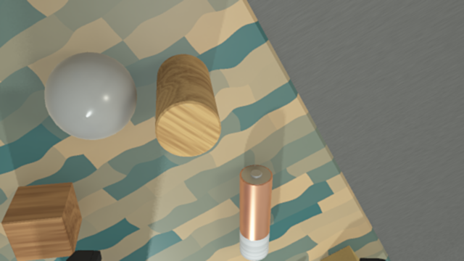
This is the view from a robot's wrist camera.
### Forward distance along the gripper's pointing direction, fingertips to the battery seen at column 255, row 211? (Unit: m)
0.089 m

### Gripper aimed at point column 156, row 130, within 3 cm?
No

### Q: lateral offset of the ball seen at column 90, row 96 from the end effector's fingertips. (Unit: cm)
Left: 6.2 cm

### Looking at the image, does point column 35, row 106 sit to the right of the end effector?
No

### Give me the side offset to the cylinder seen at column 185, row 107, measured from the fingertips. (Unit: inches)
Left: 0.8 in

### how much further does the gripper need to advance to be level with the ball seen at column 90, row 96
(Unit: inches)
2.2 in

